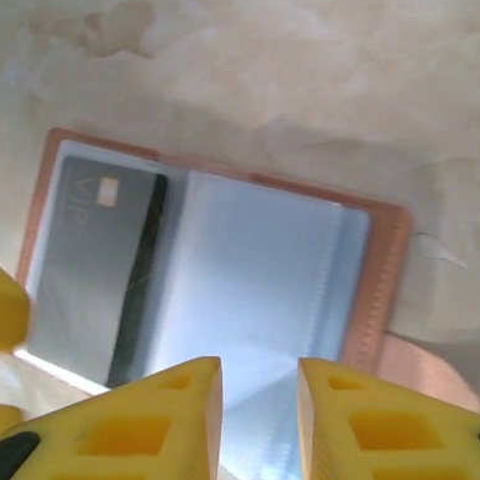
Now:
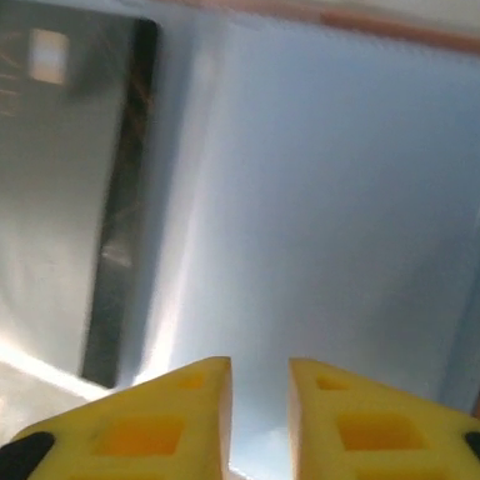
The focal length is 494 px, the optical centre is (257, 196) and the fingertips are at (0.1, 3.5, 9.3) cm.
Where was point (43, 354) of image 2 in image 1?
[84, 372]
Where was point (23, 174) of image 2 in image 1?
[86, 257]
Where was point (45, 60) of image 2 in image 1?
[106, 194]
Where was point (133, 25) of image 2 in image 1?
[154, 177]
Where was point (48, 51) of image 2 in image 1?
[108, 189]
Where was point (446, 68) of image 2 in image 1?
[304, 203]
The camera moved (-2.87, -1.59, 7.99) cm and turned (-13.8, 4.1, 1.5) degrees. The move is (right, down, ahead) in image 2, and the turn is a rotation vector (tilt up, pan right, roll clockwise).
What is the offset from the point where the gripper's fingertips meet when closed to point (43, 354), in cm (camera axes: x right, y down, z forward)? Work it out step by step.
Match in image 1: (84, 372)
Lens distortion: small
Without the rotation = (84, 372) rotated by (13.8, -4.1, -1.5) degrees = (57, 254)
Disparity in y = 254 - 354 = -100 px
Pixels from centre = 254 - 196 = 58 px
Depth = (focal length × move down - pixels from centre × move ahead) / disparity = (494 × (-1.59) - 58 × 7.99) / (-100) = (-785.46 - 463.42) / (-100) = -1248.88 / (-100) = 12.5 cm
Right of the camera = (x - centre x) × depth / focal length = (43 - 257) × 12.5 / 494 = -5.4 cm
Down from the camera = (y - centre y) × depth / focal length = (354 - 196) × 12.5 / 494 = 4.0 cm
From the fingertips = (right, down, depth) - fingertips = (-5.4, 4.0, 12.5) - (0.1, 3.5, 9.3) = (-5.5, 0.5, 3.2) cm
Between the fingers? no
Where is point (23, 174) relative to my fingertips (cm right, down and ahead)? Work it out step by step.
Match in image 1: (86, 257)
Lens distortion: small
Without the rotation = (86, 257) rotated by (13.8, -4.1, -1.5) degrees = (46, 143)
Disparity in y = 143 - 174 = -31 px
Pixels from centre = 143 - 196 = -53 px
Depth = (focal length × move down - pixels from centre × move ahead) / disparity = (494 × (-1.59) - (-53) × 7.99) / (-31) = (-785.46 - (-423.47)) / (-31) = -361.99 / (-31) = 11.7 cm
Right of the camera = (x - centre x) × depth / focal length = (23 - 257) × 11.7 / 494 = -5.5 cm
Down from the camera = (y - centre y) × depth / focal length = (174 - 196) × 11.7 / 494 = -0.5 cm
From the fingertips = (right, down, depth) - fingertips = (-5.5, -0.5, 11.7) - (0.1, 3.5, 9.3) = (-5.6, -4.0, 2.4) cm
Between the fingers? no
